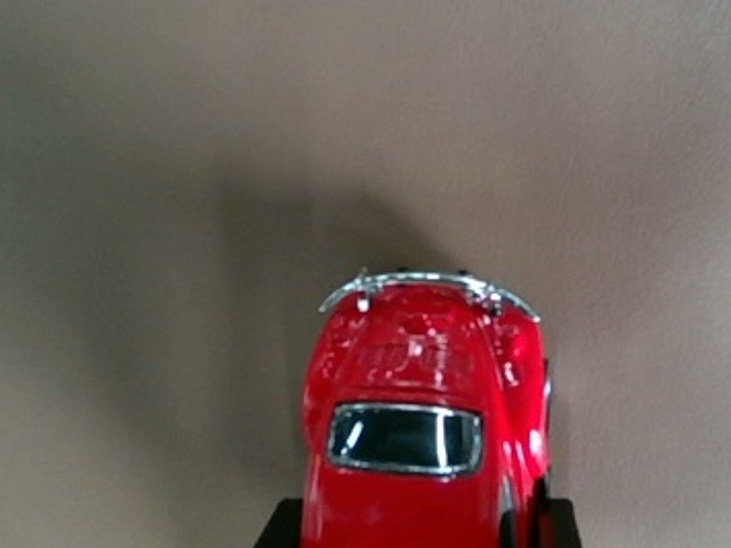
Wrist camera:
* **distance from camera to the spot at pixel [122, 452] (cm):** 18.4
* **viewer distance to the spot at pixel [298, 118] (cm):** 15.3
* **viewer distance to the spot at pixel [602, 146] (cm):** 13.8
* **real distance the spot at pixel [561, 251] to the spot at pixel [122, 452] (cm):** 10.7
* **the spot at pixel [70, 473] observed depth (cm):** 19.0
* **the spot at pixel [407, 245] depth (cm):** 15.3
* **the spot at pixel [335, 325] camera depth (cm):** 13.7
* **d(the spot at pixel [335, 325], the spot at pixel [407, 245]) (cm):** 2.5
